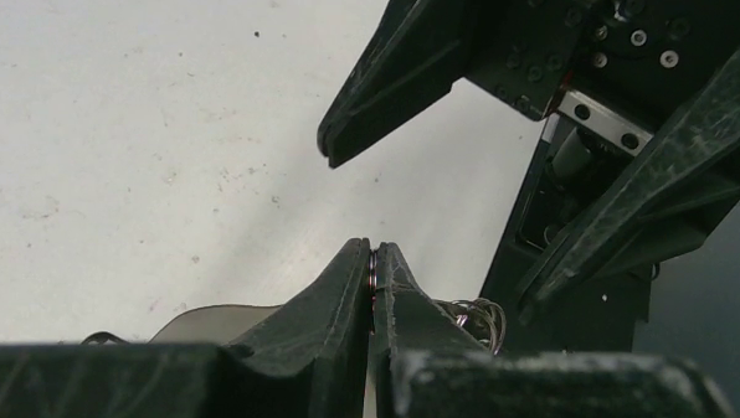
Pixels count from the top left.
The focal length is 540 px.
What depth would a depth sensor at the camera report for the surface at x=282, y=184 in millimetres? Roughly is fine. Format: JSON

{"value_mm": 438}

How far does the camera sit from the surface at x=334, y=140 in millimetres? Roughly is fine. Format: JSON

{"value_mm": 167}

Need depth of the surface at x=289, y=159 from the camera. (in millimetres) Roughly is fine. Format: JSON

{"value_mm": 455}

